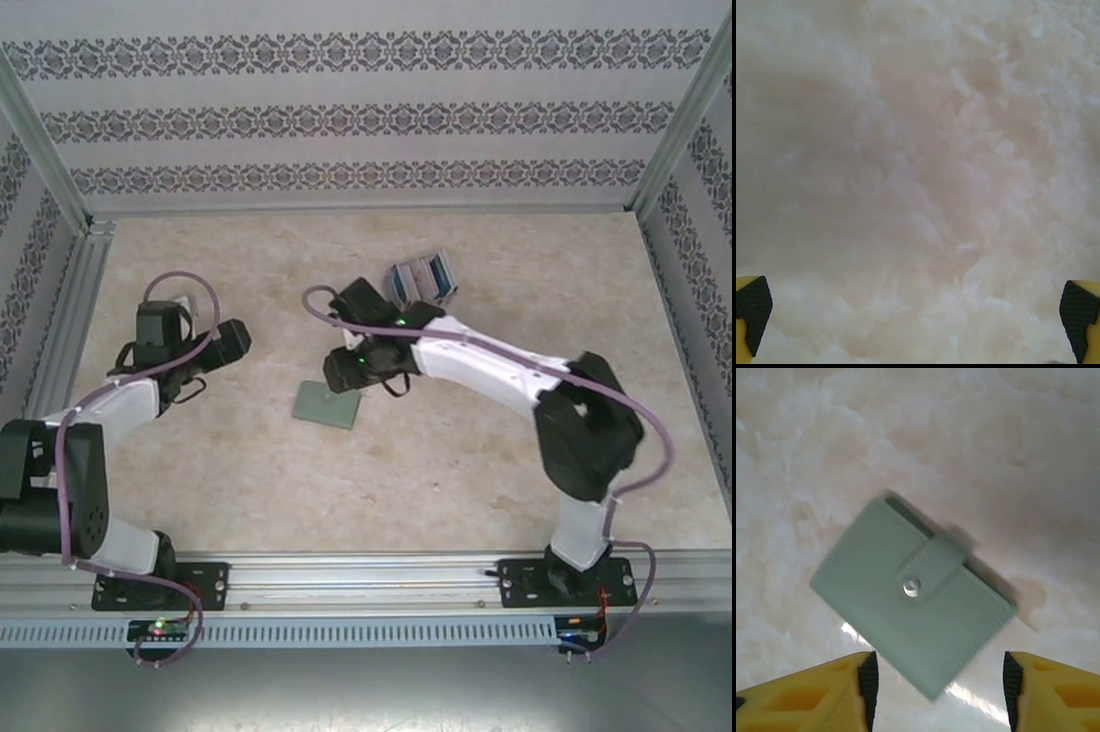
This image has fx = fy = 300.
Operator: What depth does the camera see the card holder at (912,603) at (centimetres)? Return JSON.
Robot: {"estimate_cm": 18.8}
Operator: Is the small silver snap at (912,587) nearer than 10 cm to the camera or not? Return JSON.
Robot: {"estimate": false}
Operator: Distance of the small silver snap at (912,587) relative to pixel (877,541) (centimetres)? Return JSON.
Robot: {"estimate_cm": 3.6}
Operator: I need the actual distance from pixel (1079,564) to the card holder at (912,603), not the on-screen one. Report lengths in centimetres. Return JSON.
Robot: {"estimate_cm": 10.0}
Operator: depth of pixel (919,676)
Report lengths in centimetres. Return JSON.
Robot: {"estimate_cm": 18.9}
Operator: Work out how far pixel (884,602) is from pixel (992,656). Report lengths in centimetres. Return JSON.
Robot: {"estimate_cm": 7.5}
